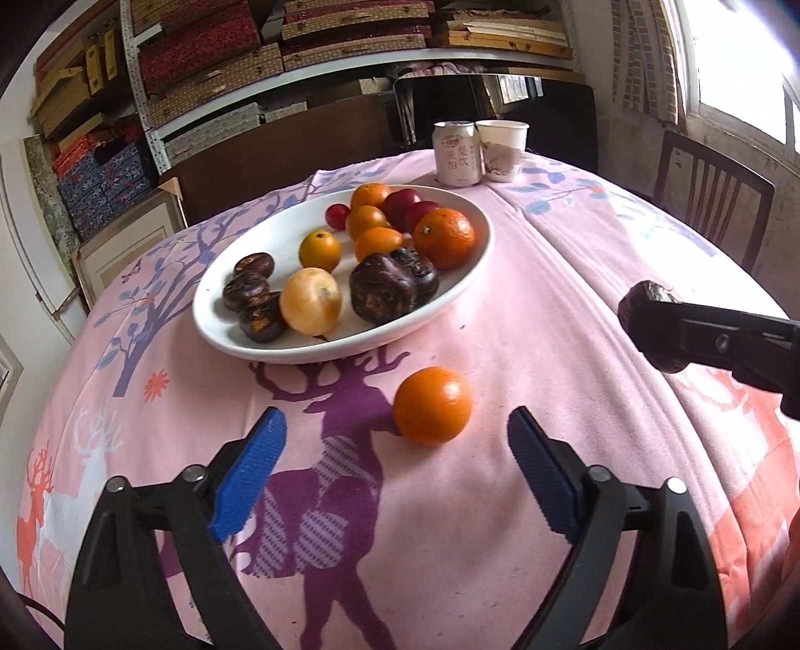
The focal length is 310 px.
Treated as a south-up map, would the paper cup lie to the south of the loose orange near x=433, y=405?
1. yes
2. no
1
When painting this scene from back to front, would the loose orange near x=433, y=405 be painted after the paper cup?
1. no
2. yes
2
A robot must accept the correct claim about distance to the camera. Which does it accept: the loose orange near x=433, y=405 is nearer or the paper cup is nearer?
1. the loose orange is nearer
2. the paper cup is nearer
1
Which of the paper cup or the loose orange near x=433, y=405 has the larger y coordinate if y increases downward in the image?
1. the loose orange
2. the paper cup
1
